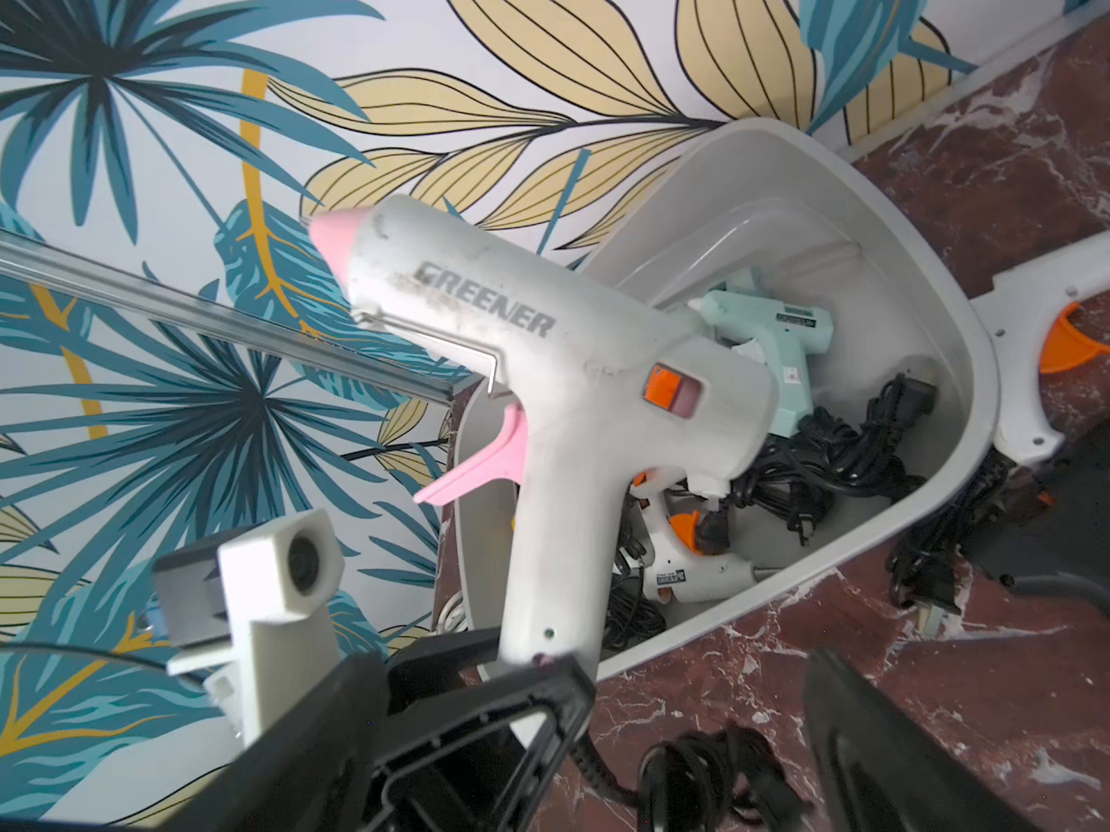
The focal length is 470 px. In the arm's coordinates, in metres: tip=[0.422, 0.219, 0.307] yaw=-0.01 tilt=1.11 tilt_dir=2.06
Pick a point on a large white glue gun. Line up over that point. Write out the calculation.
Large white glue gun: pixel (635, 396)
Spot straight below the gripper: (929, 660)
Gap right in the picture ≈ -0.005 m
Gap up in the picture ≈ 0.070 m
Picture right, in the arm's axes = (cos(yaw), sin(yaw)) = (cos(-0.01), sin(-0.01)) = (1.000, -0.010)
Picture up, in the arm's axes = (-sin(yaw), cos(yaw)) = (0.010, 1.000)
Move = gap right × picture right + gap up × picture up = -0.005 × (1.000, -0.010) + 0.070 × (0.010, 1.000) = (-0.004, 0.070) m
New position = tip + move = (0.422, 0.219) + (-0.004, 0.070) = (0.418, 0.289) m
Length of the move = √((-0.004)² + 0.070²) = 0.070 m
Lined up already (within 0.02 m)? 0.070 ≥ 0.02, so no
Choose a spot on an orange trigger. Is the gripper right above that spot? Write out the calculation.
Orange trigger: pixel (1070, 348)
Spot straight below the gripper: (929, 660)
Gap right in the picture ≈ 0.111 m
Gap up in the picture ≈ 0.149 m
Picture right, in the arm's axes = (cos(yaw), sin(yaw)) = (cos(-0.01), sin(-0.01)) = (1.000, -0.010)
Picture up, in the arm's axes = (-sin(yaw), cos(yaw)) = (0.010, 1.000)
Move = gap right × picture right + gap up × picture up = 0.111 × (1.000, -0.010) + 0.149 × (0.010, 1.000) = (0.112, 0.148) m
New position = tip + move = (0.422, 0.219) + (0.112, 0.148) = (0.534, 0.367) m
Length of the move = √(0.112² + 0.148²) = 0.186 m
Lined up (within 0.02 m)? 0.186 ≥ 0.02, so no
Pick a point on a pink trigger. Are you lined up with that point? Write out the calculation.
Pink trigger: pixel (501, 460)
Spot straight below the gripper: (929, 660)
Gap right in the picture ≈ -0.057 m
Gap up in the picture ≈ 0.060 m
Picture right, in the arm's axes = (cos(yaw), sin(yaw)) = (cos(-0.01), sin(-0.01)) = (1.000, -0.010)
Picture up, in the arm's axes = (-sin(yaw), cos(yaw)) = (0.010, 1.000)
Move = gap right × picture right + gap up × picture up = -0.057 × (1.000, -0.010) + 0.060 × (0.010, 1.000) = (-0.056, 0.061) m
New position = tip + move = (0.422, 0.219) + (-0.056, 0.061) = (0.366, 0.280) m
Length of the move = √((-0.056)² + 0.061²) = 0.083 m
Lined up (within 0.02 m)? 0.083 ≥ 0.02, so no
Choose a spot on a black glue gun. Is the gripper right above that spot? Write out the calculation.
Black glue gun: pixel (1097, 541)
Spot straight below the gripper: (929, 660)
Gap right in the picture ≈ 0.089 m
Gap up in the picture ≈ 0.050 m
Picture right, in the arm's axes = (cos(yaw), sin(yaw)) = (cos(-0.01), sin(-0.01)) = (1.000, -0.010)
Picture up, in the arm's axes = (-sin(yaw), cos(yaw)) = (0.010, 1.000)
Move = gap right × picture right + gap up × picture up = 0.089 × (1.000, -0.010) + 0.050 × (0.010, 1.000) = (0.089, 0.049) m
New position = tip + move = (0.422, 0.219) + (0.089, 0.049) = (0.511, 0.268) m
Length of the move = √(0.089² + 0.049²) = 0.102 m
Lined up (within 0.02 m)? 0.102 ≥ 0.02, so no
